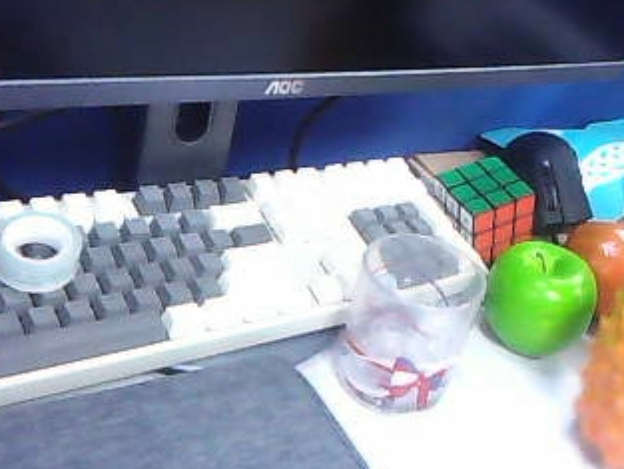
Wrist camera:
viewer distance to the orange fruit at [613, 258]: 661 mm
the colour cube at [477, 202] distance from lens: 668 mm
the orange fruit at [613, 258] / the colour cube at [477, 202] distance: 112 mm
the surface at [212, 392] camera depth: 525 mm
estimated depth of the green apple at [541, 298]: 614 mm
